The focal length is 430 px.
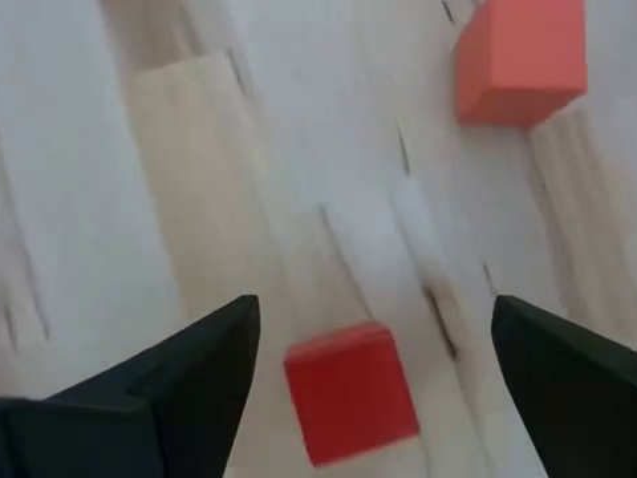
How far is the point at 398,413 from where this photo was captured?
4.62 inches

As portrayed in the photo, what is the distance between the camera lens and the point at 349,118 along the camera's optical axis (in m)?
0.15

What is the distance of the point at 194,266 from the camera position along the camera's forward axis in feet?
0.47

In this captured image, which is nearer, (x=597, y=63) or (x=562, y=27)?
(x=562, y=27)

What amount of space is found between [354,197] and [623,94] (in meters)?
0.11

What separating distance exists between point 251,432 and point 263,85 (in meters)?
0.12

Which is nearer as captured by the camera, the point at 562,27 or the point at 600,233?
the point at 562,27

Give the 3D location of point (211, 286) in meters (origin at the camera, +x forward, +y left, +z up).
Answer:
(0.144, 0.035, -0.016)

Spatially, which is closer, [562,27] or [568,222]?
[562,27]

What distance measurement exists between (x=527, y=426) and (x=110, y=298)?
0.13 meters

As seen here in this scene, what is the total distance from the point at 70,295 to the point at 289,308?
7.1cm

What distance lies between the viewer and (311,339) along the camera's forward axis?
0.466 feet

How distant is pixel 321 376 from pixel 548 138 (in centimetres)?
11.4

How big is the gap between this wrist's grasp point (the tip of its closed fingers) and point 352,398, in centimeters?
2.7

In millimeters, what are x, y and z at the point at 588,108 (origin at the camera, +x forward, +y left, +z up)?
(152, -98, 48)

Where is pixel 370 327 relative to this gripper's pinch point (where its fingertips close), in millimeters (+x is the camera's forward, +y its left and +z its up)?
(24, 0, -8)

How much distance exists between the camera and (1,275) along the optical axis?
0.471 ft

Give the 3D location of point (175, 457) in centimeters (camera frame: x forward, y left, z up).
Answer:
(6.6, 2.2, -3.3)

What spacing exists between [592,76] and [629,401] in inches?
5.35

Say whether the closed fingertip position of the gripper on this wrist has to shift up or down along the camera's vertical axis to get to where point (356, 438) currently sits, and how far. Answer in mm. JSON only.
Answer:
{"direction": "down", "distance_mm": 35}

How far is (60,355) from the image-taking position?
0.463 ft

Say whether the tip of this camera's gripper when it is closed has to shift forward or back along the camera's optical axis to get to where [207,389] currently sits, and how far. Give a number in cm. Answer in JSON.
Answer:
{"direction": "back", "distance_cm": 3.1}

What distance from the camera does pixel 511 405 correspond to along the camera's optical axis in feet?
0.46

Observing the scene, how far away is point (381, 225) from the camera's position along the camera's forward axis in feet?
0.48

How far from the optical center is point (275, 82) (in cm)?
15.1
